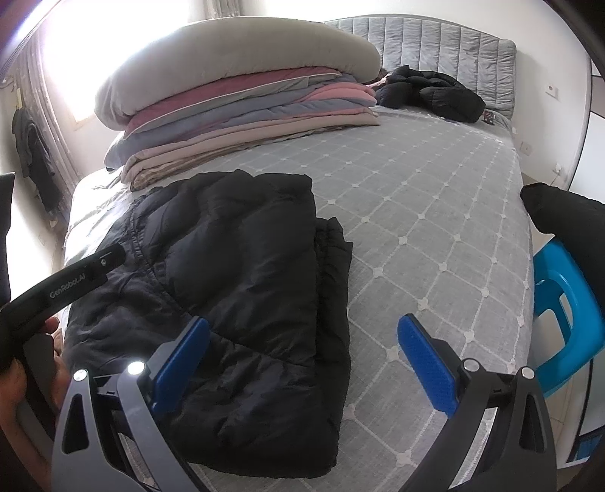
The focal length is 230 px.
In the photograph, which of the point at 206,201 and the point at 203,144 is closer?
the point at 206,201

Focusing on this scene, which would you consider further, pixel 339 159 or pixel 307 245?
pixel 339 159

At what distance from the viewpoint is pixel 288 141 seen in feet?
2.056

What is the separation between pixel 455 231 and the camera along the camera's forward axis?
12.54 inches

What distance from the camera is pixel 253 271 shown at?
175 mm

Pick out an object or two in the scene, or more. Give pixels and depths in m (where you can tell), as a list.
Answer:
- headboard (454, 45)
- bed (435, 197): 0.381 m
- blue plastic stool (567, 303)

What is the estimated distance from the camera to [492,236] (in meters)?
0.300

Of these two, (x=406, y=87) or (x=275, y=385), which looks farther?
(x=406, y=87)

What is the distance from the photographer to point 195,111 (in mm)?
529

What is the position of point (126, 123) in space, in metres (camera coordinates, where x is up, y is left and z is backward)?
(0.406, 0.556, -0.487)

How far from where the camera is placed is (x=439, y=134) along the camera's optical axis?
0.624 metres

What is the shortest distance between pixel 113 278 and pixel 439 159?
0.672 m

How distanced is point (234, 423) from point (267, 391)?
1.16 inches

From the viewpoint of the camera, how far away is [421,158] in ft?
1.625

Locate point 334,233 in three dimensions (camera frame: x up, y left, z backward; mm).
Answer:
(23, -38, -281)

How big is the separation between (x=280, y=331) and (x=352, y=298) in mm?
135

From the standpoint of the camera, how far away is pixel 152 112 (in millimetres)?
477

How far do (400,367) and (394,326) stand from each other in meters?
0.047
